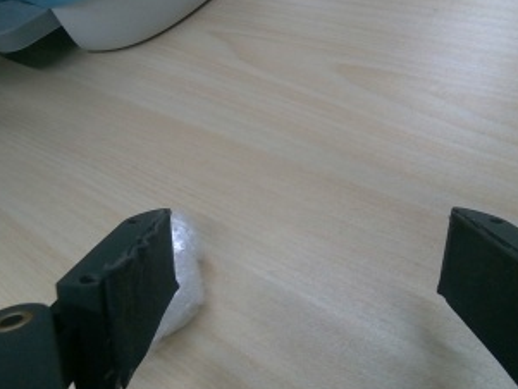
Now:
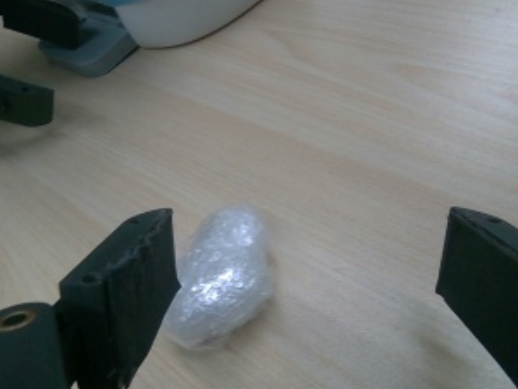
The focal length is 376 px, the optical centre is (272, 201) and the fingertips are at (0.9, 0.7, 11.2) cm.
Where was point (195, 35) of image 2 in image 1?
[140, 37]
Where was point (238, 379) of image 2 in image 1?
[168, 387]
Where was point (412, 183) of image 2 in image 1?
[346, 183]
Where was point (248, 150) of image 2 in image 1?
[188, 154]
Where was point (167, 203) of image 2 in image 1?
[106, 211]
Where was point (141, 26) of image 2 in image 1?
[82, 28]
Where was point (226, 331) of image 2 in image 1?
[156, 338]
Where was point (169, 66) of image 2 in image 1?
[112, 69]
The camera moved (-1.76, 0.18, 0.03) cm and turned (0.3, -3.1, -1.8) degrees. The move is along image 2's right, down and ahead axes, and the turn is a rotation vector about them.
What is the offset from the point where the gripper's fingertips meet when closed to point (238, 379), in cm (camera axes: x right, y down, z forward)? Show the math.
Same point in image 1: (168, 387)
Lens distortion: small
Without the rotation = (168, 387) rotated by (-0.3, 3.1, 1.8) degrees = (184, 384)
Shift in x = 184 - 238 = -54 px
Pixels from centre = 184 - 272 = -88 px
Depth = (focal length · move right - pixels from centre · move ahead) / shift = (376 · (-1.76) - (-88) · 0.03) / (-54) = (-661.76 - (-2.64)) / (-54) = -659.12 / (-54) = 12.2 cm
Right of the camera = (x - centre x) · depth / focal length = (238 - 272) · 12.2 / 376 = -1.1 cm
Down from the camera = (y - centre y) · depth / focal length = (379 - 201) · 12.2 / 376 = 5.8 cm
Offset = (right, down, depth) - fingertips = (-1.1, 5.8, 12.2) - (0.9, 0.7, 11.2) = (-2.0, 5.1, 1.0) cm
Would closing now pinch that exact spot? no
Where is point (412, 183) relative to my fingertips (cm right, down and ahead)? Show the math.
Same point in image 1: (346, 183)
Lens distortion: small
Without the rotation = (346, 183) rotated by (-0.3, 3.1, 1.8) degrees = (368, 187)
Shift in x = 368 - 412 = -44 px
Pixels from centre = 368 - 272 = 96 px
Depth = (focal length · move right - pixels from centre · move ahead) / shift = (376 · (-1.76) - 96 · 0.03) / (-44) = (-661.76 - 2.88) / (-44) = -664.64 / (-44) = 15.1 cm
Right of the camera = (x - centre x) · depth / focal length = (412 - 272) · 15.1 / 376 = 5.6 cm
Down from the camera = (y - centre y) · depth / focal length = (183 - 201) · 15.1 / 376 = -0.7 cm
Offset = (right, down, depth) - fingertips = (5.6, -0.7, 15.1) - (0.9, 0.7, 11.2) = (4.7, -1.4, 3.9) cm
Would closing now pinch that exact spot? no
